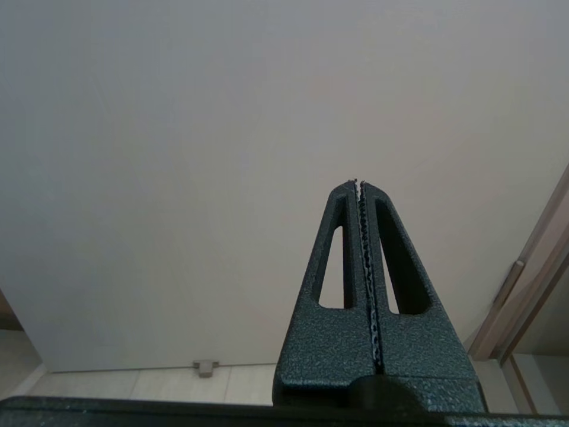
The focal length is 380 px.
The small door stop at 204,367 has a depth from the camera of 81.0 centimeters.
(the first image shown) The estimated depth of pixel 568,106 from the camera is 47.6 centimeters.
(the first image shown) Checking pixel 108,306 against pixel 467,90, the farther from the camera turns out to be pixel 108,306.
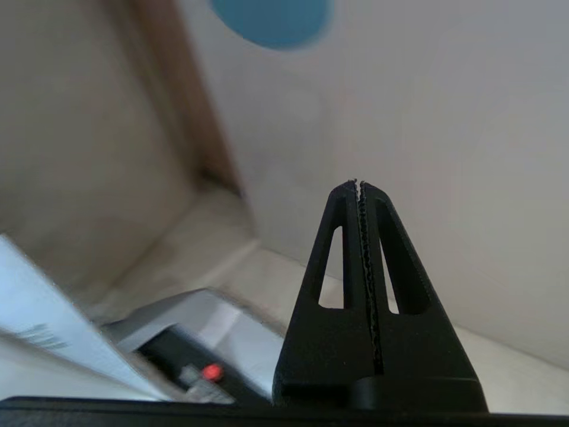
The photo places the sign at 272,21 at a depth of 46.3 centimeters.
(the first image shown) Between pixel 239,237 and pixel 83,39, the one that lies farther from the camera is pixel 239,237.
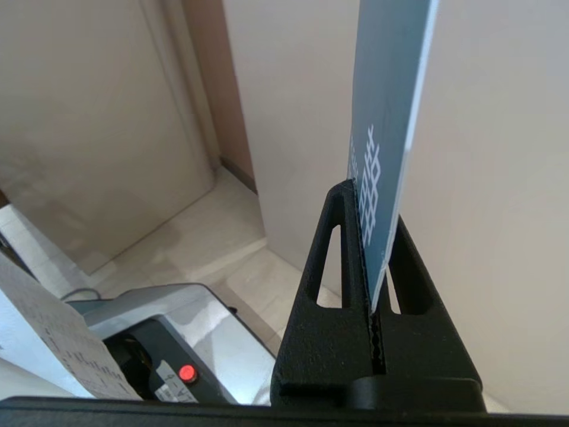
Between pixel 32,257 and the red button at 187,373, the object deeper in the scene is pixel 32,257.
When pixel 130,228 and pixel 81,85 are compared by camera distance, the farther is pixel 130,228.
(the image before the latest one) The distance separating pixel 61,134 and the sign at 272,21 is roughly 54.9 centimeters.
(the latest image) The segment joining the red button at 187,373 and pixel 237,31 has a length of 54.1 centimeters.
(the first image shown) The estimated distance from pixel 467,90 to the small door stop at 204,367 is 71.5 centimeters.
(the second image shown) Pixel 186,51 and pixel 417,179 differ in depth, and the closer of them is pixel 417,179.
